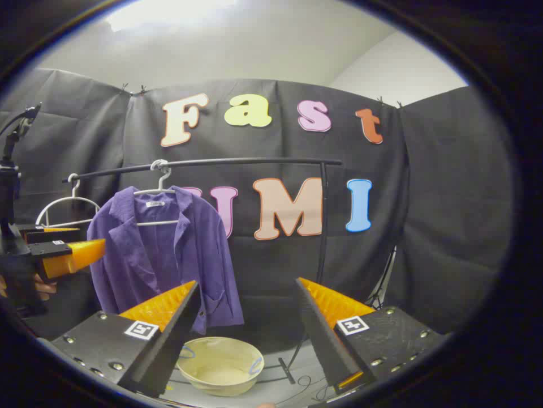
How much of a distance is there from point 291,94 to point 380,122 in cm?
62.3

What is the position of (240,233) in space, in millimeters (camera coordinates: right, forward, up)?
(-137, 796, -152)

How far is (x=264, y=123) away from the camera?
32.82 inches

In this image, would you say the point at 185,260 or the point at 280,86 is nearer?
the point at 185,260

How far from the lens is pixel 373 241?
2.880 ft

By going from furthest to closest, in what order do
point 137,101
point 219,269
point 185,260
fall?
1. point 137,101
2. point 219,269
3. point 185,260

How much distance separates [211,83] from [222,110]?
0.277 metres

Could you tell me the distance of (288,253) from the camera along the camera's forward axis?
2.698 ft

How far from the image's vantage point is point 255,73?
37.72 inches

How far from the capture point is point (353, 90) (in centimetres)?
107.3

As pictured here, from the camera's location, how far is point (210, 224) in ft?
1.737

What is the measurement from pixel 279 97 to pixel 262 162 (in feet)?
2.190

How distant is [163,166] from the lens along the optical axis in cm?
41.2

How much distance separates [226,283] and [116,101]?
3.870ft

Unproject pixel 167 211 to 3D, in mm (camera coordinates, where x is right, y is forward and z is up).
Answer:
(-295, 456, -24)

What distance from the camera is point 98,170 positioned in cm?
52.1

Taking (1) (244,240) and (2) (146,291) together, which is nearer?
(2) (146,291)
